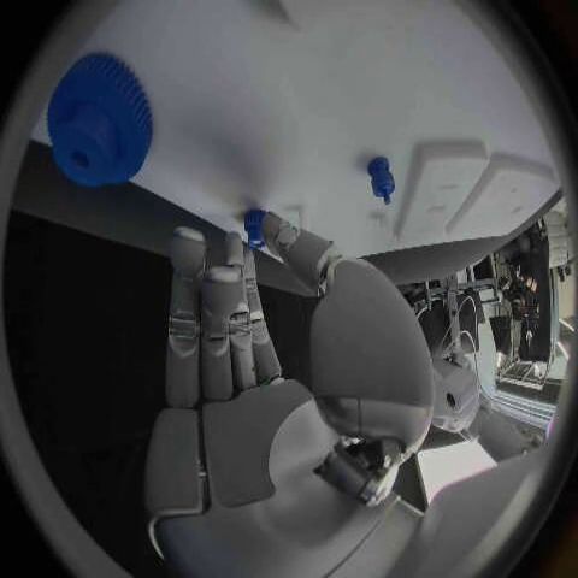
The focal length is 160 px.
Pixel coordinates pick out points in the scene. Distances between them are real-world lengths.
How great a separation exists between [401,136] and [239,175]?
96 mm

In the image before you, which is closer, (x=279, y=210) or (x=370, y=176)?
(x=370, y=176)

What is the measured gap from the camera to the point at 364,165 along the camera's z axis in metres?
0.081

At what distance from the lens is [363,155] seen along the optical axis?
7.5 cm

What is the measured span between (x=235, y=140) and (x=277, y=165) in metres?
0.028

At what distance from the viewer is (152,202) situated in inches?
3.87

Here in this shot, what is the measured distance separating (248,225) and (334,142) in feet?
0.259

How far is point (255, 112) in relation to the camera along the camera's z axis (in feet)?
0.179

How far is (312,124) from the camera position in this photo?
61 mm

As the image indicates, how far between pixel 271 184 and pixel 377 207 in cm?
9.0

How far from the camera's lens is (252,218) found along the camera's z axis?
122 mm

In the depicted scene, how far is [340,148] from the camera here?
0.073m

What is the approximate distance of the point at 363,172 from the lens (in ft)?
0.285

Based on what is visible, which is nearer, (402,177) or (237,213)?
(402,177)

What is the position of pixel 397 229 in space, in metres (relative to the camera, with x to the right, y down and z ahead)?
(0.122, -0.051, 0.145)

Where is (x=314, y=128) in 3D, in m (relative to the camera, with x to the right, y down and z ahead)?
(0.015, -0.062, 0.063)

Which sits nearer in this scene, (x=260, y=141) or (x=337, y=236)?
(x=260, y=141)

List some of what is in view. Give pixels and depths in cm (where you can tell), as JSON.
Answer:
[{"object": "small blue peg", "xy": [254, 224], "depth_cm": 12.1}, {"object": "blue gear", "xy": [102, 121]}]
